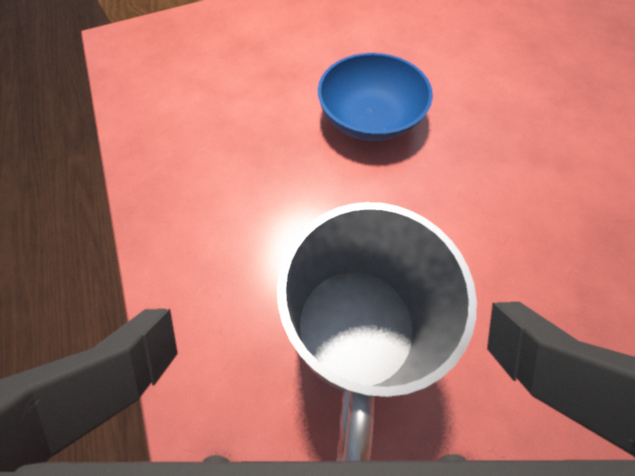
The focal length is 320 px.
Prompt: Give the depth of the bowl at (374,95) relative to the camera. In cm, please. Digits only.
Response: 29.5

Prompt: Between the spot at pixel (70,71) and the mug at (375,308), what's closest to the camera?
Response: mug at (375,308)

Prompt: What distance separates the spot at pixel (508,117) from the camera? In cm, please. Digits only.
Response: 28.6

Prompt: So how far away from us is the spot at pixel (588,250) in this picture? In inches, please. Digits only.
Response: 9.0

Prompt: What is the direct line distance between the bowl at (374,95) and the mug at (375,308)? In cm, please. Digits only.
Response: 20.0

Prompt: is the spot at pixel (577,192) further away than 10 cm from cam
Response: Yes

